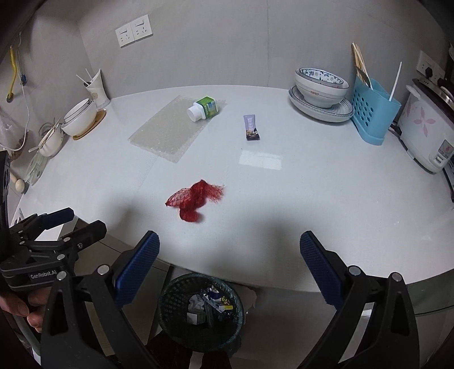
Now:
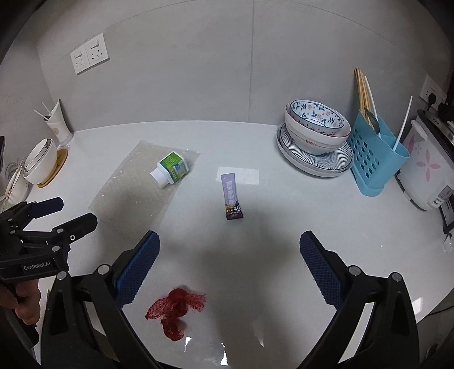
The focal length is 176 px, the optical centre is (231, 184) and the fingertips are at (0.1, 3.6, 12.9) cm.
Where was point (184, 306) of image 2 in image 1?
[202, 198]
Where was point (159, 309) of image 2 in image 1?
[180, 199]
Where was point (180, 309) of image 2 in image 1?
[198, 198]
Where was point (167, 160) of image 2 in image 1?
[201, 100]
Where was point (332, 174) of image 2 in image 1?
[334, 116]
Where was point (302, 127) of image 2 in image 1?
[308, 81]
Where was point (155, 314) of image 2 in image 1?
[175, 203]
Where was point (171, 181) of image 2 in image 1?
[203, 116]
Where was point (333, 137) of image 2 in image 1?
[333, 88]
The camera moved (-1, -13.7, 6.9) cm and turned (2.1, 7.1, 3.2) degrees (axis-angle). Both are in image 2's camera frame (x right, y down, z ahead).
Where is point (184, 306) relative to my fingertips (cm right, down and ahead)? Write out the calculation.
Match in image 1: (202, 198)
Lens distortion: too large to triangulate
Estimated depth: about 19.2 cm
Right of the camera: about -6.5 cm
Down from the camera: about 16.7 cm
From the fingertips = (right, down, depth) - fingertips = (-6.5, 16.7, 19.2) - (0.1, 3.6, 12.9) = (-6.6, 13.1, 6.3) cm
Between the fingers? no
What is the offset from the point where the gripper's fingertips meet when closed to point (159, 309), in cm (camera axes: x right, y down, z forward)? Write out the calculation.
Match in image 1: (180, 199)
Lens distortion: too large to triangulate
Estimated depth: about 18.5 cm
Right of the camera: about -10.0 cm
Down from the camera: about 17.6 cm
From the fingertips = (right, down, depth) - fingertips = (-10.0, 17.6, 18.5) - (0.1, 3.6, 12.9) = (-10.1, 14.0, 5.6) cm
Between the fingers? no
